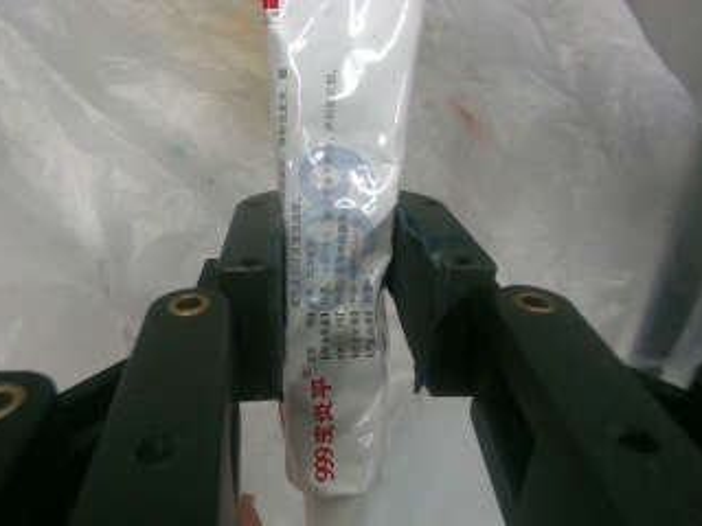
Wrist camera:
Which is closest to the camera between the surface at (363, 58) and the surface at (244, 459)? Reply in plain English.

Comparing the surface at (363, 58) with the surface at (244, 459), the nearer to the camera is the surface at (363, 58).

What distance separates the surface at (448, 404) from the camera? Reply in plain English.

From the viewpoint of this photo, the surface at (448, 404) is 20.0 cm away.

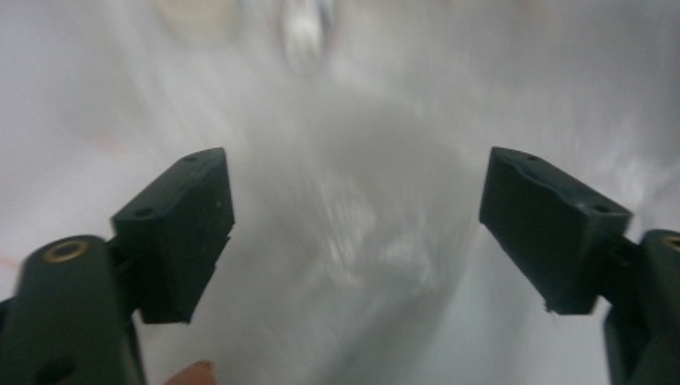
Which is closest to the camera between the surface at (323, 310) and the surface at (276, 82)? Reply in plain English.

Comparing the surface at (323, 310) with the surface at (276, 82), the nearer to the camera is the surface at (323, 310).

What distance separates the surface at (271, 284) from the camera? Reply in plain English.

From the viewpoint of this photo, the surface at (271, 284) is 10.0 cm away.

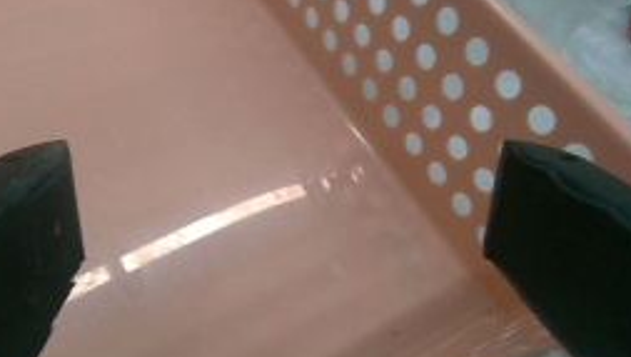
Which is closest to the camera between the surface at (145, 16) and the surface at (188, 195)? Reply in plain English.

Comparing the surface at (145, 16) with the surface at (188, 195), the nearer to the camera is the surface at (188, 195).

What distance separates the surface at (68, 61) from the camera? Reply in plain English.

From the viewpoint of this photo, the surface at (68, 61) is 22.3 cm away.

